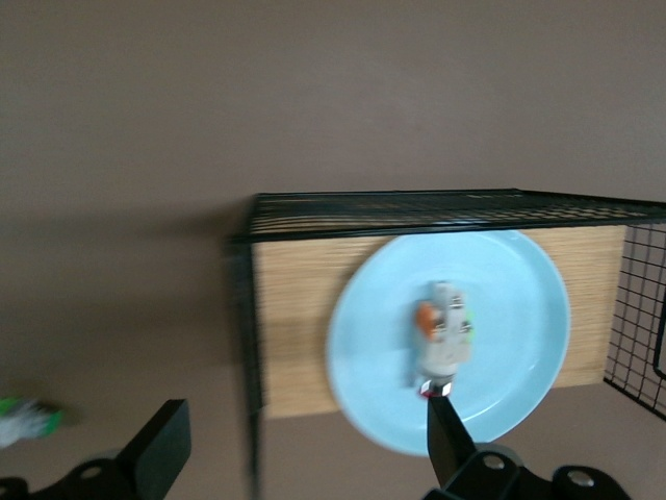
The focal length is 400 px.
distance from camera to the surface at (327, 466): 0.51 metres
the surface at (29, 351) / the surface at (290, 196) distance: 0.32 metres
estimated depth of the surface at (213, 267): 0.43 metres
